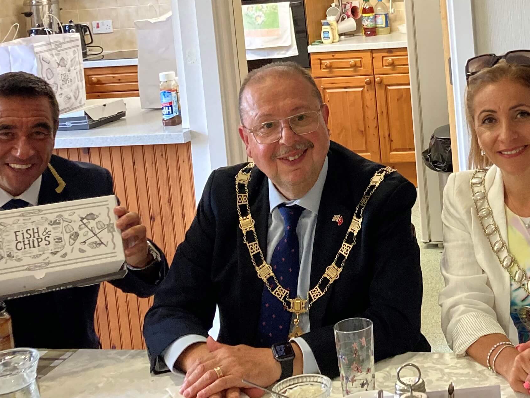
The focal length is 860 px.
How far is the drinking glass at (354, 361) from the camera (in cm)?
139.8
